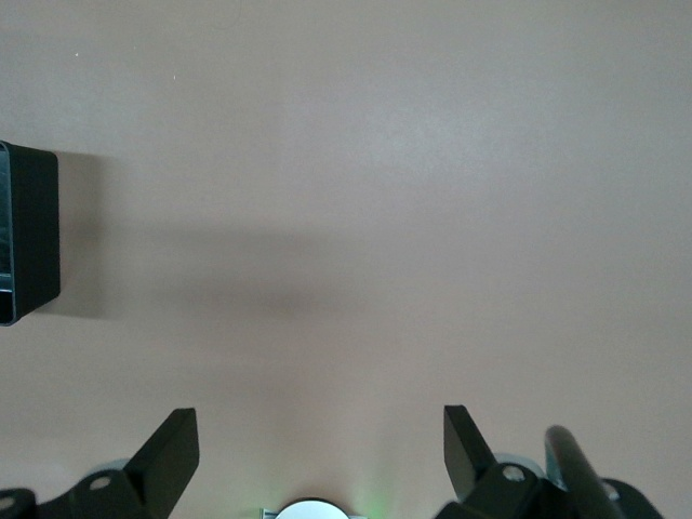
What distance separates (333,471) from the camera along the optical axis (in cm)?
71.4

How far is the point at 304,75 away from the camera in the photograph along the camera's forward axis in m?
0.59

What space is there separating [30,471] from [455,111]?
925 millimetres

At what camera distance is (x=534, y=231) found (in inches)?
24.72

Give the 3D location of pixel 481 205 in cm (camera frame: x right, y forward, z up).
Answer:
(19.8, 62.2, 8.2)

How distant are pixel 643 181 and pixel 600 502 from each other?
26.16 inches

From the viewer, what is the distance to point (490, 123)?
1.965 feet

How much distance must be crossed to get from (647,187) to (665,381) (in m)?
0.32

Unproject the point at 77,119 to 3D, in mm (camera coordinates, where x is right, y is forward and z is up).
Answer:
(-397, 606, 208)

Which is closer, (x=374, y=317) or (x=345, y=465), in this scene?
(x=374, y=317)

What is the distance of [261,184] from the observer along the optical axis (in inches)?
24.43

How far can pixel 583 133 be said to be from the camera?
0.60 metres

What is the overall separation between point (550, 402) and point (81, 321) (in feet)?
2.54

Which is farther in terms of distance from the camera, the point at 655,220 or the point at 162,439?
the point at 655,220

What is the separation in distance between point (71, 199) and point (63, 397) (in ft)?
1.10

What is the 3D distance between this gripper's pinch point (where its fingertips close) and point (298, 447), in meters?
0.60

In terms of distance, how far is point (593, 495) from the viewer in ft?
0.31

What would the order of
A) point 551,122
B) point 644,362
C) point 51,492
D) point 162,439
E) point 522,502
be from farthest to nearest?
point 51,492 → point 644,362 → point 551,122 → point 162,439 → point 522,502

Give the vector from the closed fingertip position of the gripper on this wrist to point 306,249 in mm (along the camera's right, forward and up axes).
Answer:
(-53, 475, 78)

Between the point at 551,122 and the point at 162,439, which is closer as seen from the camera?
the point at 162,439

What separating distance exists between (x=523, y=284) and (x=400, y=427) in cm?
30.7

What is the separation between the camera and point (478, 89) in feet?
1.94

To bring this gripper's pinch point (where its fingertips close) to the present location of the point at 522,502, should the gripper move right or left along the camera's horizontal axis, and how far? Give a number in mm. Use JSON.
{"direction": "right", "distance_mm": 50}

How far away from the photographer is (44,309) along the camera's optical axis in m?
0.67

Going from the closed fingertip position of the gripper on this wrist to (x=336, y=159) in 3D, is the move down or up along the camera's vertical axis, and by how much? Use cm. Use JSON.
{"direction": "up", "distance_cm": 20.8}

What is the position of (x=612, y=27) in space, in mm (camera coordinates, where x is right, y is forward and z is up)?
(364, 571, 322)

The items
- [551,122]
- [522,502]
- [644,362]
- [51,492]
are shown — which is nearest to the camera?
[522,502]
